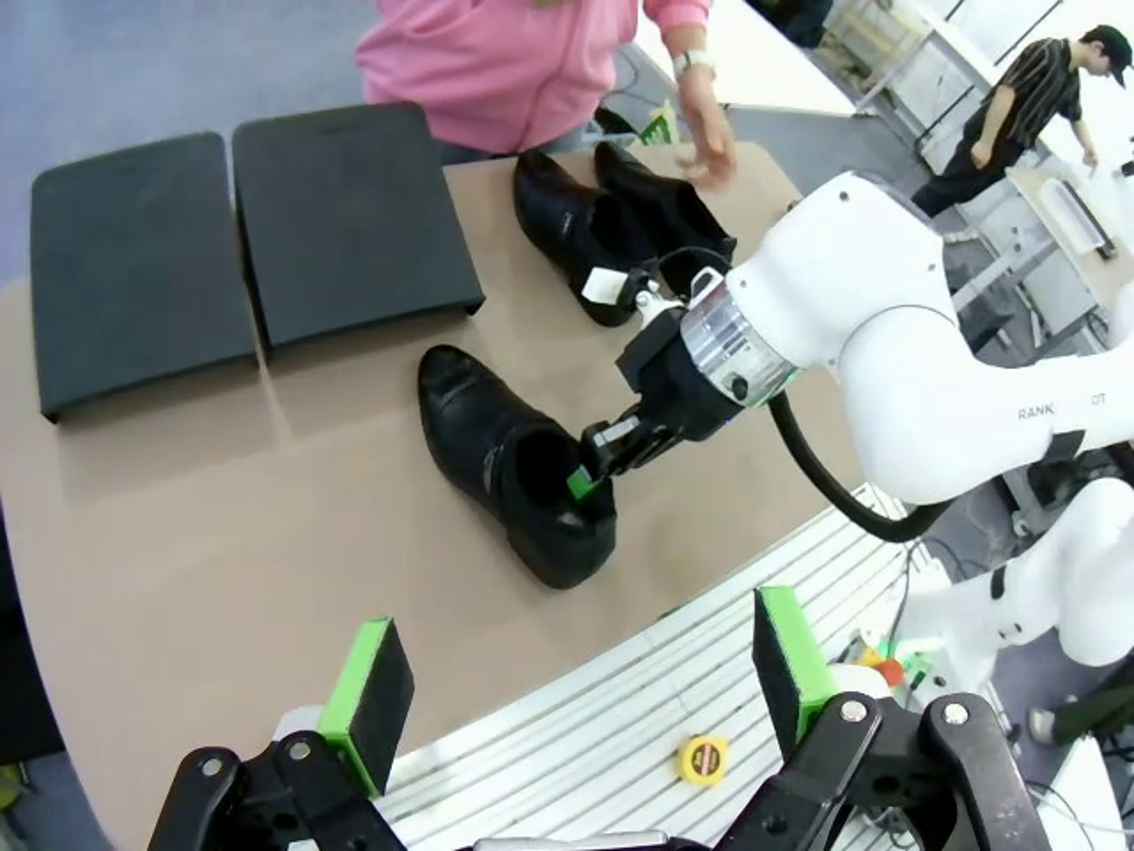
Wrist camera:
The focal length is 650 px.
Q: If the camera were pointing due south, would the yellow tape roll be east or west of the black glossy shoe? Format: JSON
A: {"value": "west"}
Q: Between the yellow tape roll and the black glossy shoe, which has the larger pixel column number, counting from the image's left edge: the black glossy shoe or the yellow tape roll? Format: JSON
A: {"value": "the yellow tape roll"}
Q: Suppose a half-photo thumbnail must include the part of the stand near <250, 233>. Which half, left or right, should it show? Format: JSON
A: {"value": "left"}
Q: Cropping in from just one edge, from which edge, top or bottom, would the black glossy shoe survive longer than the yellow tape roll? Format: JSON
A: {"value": "bottom"}
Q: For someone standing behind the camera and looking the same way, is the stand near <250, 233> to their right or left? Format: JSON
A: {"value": "left"}
